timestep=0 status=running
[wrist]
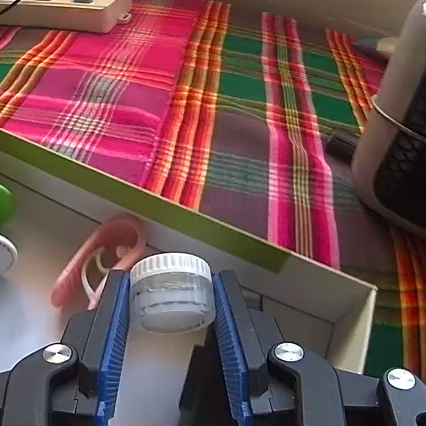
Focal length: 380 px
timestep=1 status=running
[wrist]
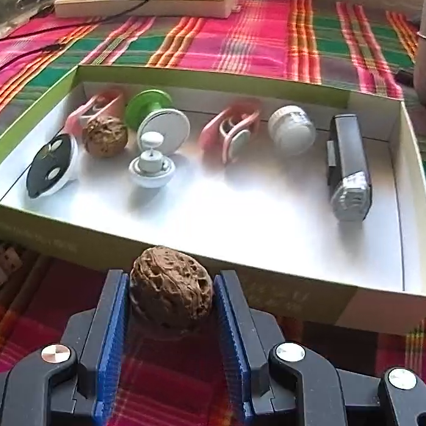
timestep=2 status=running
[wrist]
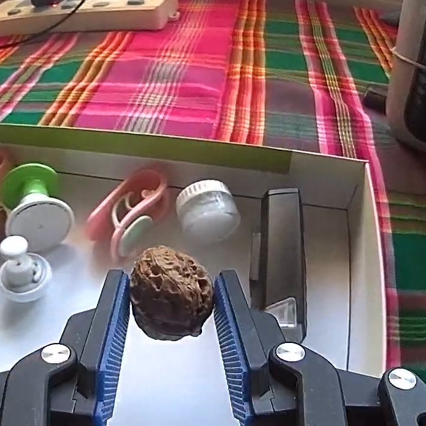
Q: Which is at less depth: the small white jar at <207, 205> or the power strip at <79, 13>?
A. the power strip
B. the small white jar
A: B. the small white jar
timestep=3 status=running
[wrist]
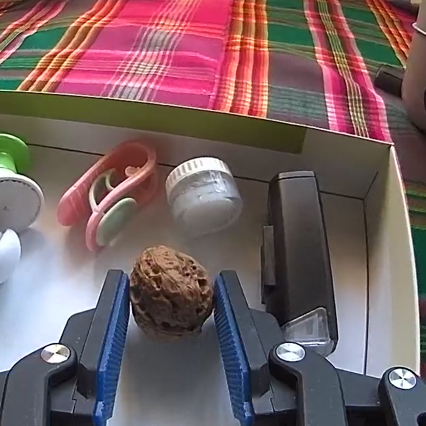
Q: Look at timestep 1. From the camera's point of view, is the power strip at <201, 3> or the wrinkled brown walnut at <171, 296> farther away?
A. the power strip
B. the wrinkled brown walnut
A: A. the power strip
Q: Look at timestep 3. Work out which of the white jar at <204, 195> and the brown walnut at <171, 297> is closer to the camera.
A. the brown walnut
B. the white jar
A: A. the brown walnut
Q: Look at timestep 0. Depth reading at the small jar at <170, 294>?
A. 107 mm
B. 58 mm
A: A. 107 mm
